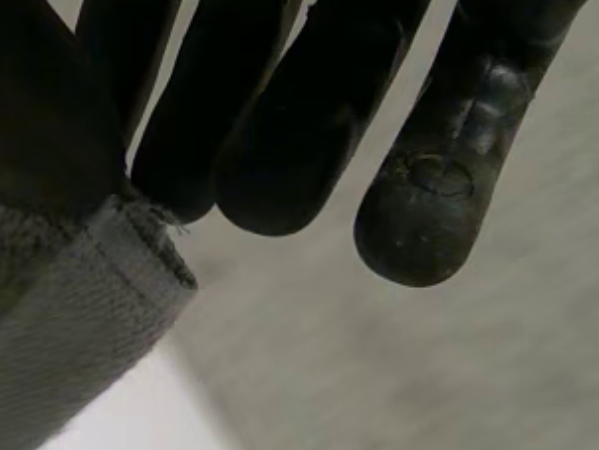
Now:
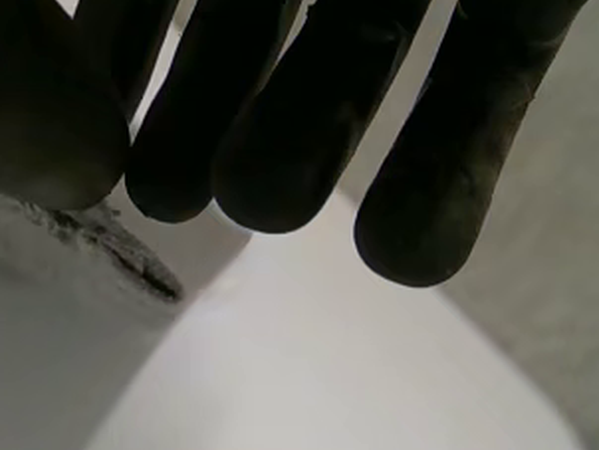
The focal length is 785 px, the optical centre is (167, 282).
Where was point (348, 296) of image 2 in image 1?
out of view
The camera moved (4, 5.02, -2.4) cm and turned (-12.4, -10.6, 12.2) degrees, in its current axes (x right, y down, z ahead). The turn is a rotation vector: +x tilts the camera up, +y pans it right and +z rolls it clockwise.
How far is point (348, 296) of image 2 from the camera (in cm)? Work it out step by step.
In image 1: out of view, so can't triangulate
Estimated depth ≈ 54.9 cm
